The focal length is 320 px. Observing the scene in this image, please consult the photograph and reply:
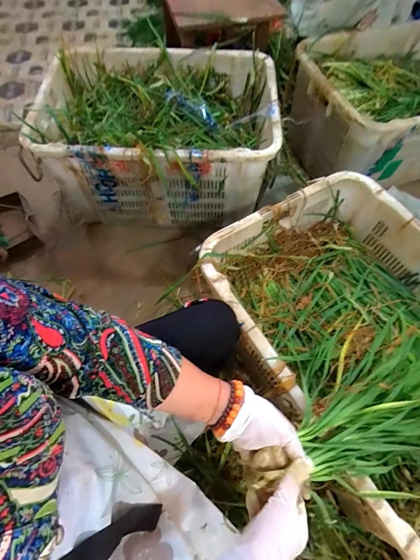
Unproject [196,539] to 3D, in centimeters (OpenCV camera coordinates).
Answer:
(-1.9, 36.0, 44.1)

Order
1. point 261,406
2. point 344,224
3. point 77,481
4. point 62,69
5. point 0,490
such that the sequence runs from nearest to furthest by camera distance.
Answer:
point 0,490, point 77,481, point 261,406, point 344,224, point 62,69

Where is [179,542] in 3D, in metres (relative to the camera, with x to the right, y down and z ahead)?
(-0.040, 0.341, 0.414)

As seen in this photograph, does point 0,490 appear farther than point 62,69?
No

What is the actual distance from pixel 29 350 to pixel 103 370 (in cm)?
9.4

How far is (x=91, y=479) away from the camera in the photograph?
324mm

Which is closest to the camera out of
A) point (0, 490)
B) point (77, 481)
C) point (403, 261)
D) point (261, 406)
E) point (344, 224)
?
point (0, 490)

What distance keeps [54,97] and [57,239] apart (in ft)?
1.55

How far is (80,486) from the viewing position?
305 millimetres

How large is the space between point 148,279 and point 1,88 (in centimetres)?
145.0

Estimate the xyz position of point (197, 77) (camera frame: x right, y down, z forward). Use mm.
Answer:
(-46, -732, 1151)

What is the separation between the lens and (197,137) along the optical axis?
972mm

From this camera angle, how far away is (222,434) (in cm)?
36.2

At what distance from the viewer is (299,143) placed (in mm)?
1300

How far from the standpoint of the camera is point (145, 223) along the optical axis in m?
1.16

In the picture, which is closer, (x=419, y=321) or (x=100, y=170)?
(x=419, y=321)

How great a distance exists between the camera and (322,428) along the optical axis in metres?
0.44

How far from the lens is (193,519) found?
0.46 m

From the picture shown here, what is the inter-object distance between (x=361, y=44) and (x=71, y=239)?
132.5 centimetres

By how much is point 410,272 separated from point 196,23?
46.79 inches

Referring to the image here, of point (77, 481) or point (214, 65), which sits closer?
point (77, 481)

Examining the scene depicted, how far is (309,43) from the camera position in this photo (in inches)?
44.47

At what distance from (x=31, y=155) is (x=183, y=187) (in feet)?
1.44
